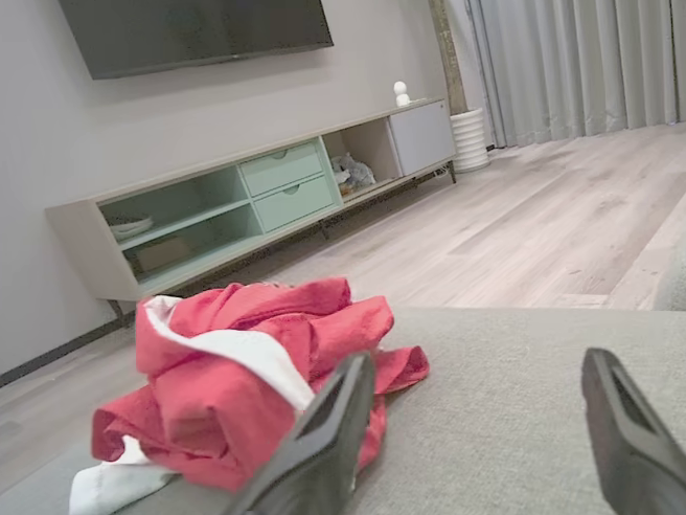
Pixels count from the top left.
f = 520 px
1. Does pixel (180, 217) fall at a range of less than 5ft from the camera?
no
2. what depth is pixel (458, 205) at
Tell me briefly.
Approximately 8.6ft.
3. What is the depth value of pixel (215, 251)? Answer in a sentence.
I'd estimate 7.5ft.
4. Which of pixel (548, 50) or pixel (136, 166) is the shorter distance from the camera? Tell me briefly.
Closer: pixel (136, 166)
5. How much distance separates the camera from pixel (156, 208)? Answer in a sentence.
The camera is 7.6ft from pixel (156, 208).
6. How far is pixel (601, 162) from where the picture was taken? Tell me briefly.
Close to 8.4ft.
